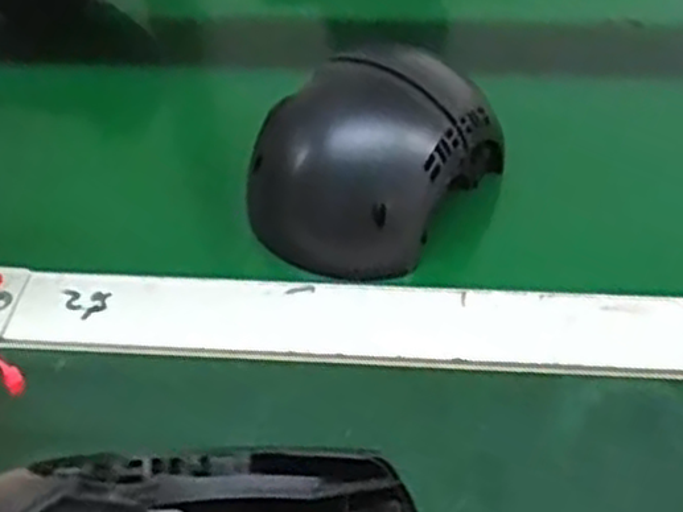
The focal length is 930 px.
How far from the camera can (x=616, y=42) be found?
1.797 ft

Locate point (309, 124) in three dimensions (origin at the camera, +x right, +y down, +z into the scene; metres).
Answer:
(-0.014, -0.059, 0.415)

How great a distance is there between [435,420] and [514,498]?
0.137 ft

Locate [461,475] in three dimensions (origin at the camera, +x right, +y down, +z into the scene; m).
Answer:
(0.043, 0.079, 0.335)

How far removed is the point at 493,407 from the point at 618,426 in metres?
0.05

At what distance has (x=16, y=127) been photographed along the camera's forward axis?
593 mm

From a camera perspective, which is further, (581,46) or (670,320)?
(581,46)

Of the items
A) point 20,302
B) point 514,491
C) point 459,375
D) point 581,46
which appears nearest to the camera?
point 514,491

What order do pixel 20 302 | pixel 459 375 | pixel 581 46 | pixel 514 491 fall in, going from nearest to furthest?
1. pixel 514 491
2. pixel 459 375
3. pixel 20 302
4. pixel 581 46

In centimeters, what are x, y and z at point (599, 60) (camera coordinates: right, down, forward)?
(15.2, -11.6, 54.7)

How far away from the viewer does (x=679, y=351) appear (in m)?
0.37

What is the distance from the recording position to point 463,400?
357 millimetres

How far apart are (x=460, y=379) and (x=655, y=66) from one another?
0.28m

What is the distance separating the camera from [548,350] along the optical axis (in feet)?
1.21

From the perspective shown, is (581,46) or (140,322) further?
(581,46)

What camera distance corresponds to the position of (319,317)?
15.27 inches

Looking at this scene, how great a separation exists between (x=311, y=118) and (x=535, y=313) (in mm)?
131

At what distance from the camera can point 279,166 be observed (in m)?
0.42

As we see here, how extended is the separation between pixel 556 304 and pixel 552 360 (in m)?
0.03

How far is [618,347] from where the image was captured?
368 millimetres

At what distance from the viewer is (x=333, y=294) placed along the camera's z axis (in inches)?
15.66

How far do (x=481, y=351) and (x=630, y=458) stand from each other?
71 millimetres

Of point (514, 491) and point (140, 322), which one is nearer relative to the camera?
point (514, 491)
